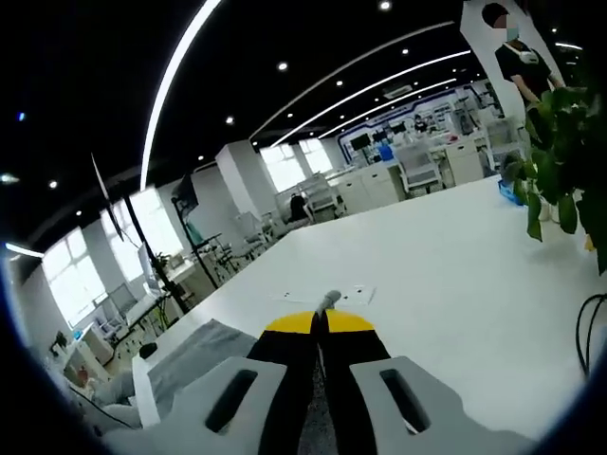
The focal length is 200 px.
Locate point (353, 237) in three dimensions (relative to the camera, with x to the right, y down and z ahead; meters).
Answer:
(0.148, 0.064, 0.741)

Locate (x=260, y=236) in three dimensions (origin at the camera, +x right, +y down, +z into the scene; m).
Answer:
(-0.932, 0.282, 3.419)

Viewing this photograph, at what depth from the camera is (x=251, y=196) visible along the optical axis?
440.2 centimetres

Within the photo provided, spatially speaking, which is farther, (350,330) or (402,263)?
(402,263)

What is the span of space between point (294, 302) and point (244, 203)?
172.79 inches

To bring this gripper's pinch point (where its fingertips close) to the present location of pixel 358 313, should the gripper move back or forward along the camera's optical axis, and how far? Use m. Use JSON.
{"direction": "forward", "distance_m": 0.229}

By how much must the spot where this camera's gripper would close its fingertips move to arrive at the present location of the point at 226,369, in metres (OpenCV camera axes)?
(-0.042, -0.003, -0.077)

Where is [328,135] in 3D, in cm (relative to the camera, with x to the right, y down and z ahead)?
(45.6, -261.2, 574.3)

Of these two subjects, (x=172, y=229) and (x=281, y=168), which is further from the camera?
(x=281, y=168)

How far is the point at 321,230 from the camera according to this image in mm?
1005

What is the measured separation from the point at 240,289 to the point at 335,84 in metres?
4.624

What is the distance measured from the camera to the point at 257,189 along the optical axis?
4.586 meters

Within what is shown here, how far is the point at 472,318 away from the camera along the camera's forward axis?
0.202 m

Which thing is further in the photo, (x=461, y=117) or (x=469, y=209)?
(x=461, y=117)

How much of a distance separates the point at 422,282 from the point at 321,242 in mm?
545

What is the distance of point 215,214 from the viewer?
4791 millimetres

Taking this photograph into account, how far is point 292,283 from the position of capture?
0.602 meters

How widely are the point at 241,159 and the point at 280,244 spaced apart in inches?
157.78

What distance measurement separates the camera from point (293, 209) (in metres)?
2.965

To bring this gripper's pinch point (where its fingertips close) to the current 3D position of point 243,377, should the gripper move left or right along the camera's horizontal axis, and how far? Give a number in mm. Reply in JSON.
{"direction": "left", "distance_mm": 36}

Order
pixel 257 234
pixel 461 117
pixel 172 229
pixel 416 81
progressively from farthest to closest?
pixel 416 81, pixel 172 229, pixel 257 234, pixel 461 117

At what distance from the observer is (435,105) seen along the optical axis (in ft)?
15.238

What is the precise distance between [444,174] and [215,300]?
2.769 m

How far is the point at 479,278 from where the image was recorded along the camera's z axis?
0.259 m

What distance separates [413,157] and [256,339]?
254.2 cm

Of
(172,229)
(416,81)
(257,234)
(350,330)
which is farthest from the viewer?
(416,81)

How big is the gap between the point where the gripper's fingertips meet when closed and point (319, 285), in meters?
0.417
